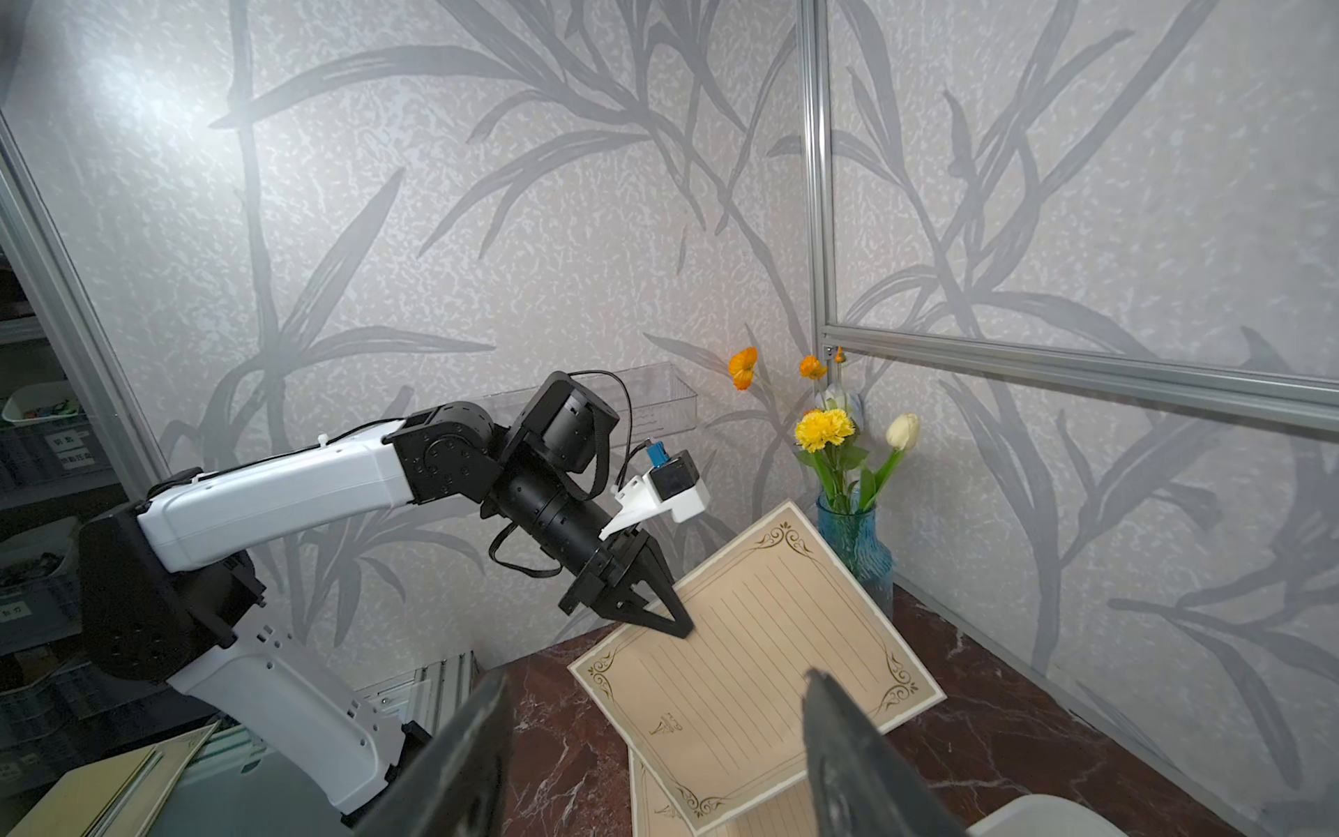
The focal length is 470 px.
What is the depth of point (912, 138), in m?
0.63
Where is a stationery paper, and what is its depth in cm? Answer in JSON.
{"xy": [699, 699], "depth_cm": 41.4}
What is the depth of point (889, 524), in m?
0.83
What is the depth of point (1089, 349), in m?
0.50
